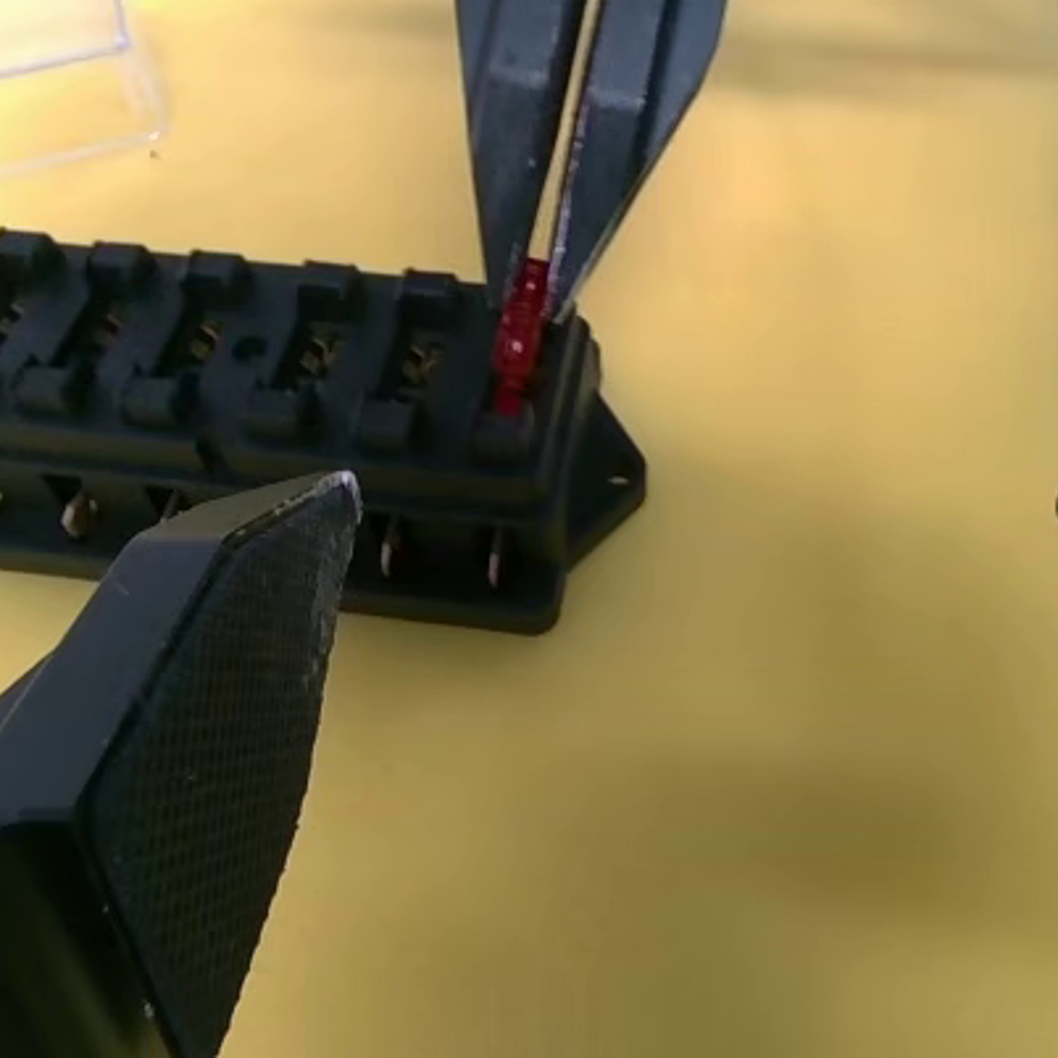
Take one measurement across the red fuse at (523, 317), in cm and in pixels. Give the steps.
Actual size: about 2.2 cm
Opposite edges: (503, 414), (536, 259)
Apparent size = sqrt((536 - 503)^2 + (414 - 259)^2) = 158 px
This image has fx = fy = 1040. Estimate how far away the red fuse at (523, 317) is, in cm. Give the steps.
Distance from the camera = focal length * actual size / apparent size = 1040 * 2.2 / 158 = 14.5 cm
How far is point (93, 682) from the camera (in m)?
0.061
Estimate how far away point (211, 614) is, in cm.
6.9
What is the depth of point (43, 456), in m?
0.141
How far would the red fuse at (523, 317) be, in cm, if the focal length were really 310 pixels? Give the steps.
Distance from the camera = focal length * actual size / apparent size = 310 * 2.2 / 158 = 4.3 cm
